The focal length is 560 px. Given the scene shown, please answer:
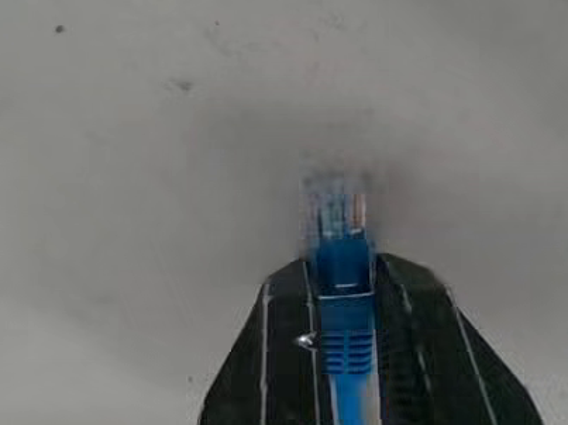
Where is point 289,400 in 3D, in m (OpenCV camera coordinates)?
(0.001, 0.022, 0.063)

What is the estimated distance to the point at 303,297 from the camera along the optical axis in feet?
0.251

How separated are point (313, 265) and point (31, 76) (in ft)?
0.173

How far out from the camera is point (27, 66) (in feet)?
0.269

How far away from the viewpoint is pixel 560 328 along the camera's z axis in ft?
0.368

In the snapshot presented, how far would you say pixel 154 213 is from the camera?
0.095 metres

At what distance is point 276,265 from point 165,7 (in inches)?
1.83

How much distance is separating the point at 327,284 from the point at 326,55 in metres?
0.037

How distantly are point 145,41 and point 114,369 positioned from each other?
6.4 cm

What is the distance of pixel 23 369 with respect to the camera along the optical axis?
0.108 metres

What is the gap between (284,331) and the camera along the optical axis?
7.2 centimetres

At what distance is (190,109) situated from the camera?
0.285 ft

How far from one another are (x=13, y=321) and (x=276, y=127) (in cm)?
6.1

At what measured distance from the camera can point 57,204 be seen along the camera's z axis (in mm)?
92

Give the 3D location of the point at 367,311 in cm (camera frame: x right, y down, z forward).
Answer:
(1.5, 1.8, 10.0)

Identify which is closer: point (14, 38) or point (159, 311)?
point (14, 38)

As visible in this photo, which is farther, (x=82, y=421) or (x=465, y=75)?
(x=82, y=421)

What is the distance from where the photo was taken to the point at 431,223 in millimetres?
100

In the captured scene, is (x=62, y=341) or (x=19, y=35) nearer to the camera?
(x=19, y=35)

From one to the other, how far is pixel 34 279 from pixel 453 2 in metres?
0.084

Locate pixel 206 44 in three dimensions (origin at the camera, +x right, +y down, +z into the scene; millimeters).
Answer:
(-11, -25, 83)
